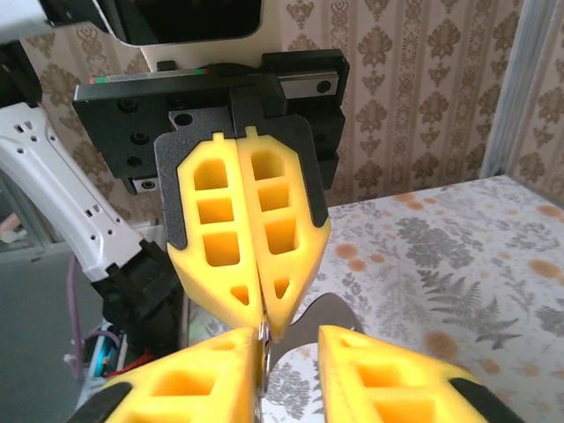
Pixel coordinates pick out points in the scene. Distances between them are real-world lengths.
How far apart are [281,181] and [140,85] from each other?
6.1 cm

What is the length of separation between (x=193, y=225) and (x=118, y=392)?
2.02 inches

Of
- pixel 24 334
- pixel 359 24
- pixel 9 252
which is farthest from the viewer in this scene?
pixel 9 252

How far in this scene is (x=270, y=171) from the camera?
122 millimetres

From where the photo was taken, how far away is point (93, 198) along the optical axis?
0.38 metres

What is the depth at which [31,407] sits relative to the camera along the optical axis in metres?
0.41

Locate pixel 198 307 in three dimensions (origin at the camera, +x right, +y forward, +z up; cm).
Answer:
(-13.1, 52.3, -14.7)

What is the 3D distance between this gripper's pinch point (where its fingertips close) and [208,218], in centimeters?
4.5

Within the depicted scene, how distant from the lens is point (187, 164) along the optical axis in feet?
0.36

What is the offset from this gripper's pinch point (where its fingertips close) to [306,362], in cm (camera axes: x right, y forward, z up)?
(2.6, 33.9, -15.5)

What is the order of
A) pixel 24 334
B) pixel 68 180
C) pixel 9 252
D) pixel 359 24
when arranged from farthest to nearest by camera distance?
pixel 9 252 → pixel 359 24 → pixel 24 334 → pixel 68 180

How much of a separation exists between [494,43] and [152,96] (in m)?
0.80

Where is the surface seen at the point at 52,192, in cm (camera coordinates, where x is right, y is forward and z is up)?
(-24.3, 35.6, 2.0)

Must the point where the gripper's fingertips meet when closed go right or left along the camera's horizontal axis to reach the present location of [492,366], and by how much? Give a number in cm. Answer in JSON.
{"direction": "right", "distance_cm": 24.7}

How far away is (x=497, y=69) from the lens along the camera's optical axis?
718mm

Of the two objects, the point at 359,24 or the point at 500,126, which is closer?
the point at 359,24

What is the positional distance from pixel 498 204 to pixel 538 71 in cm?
28.7

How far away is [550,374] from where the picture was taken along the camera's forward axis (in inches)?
15.46

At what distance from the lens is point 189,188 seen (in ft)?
0.35

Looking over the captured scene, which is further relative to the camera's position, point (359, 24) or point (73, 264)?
point (359, 24)

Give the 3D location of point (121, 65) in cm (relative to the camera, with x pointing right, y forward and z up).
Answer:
(-27.8, 57.9, 24.7)

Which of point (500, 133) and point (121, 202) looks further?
point (500, 133)

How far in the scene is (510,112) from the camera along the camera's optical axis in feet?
2.48

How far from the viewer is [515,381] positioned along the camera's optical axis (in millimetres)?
389

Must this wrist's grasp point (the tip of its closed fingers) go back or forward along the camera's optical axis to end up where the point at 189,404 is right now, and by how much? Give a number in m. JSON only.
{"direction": "back", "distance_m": 0.035}

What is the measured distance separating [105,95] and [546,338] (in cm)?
54.1

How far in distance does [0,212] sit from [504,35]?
1.09 metres
